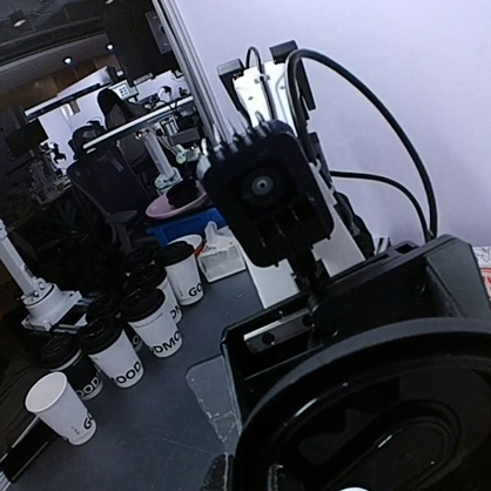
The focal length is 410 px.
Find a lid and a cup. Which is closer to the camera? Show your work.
Lid: at (176, 251), depth: about 84.7 cm
Cup: at (53, 403), depth: about 55.9 cm
Comparison: 55.9 < 84.7
Answer: cup
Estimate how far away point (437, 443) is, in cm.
9.7
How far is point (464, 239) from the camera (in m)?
0.730
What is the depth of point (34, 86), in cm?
370.6
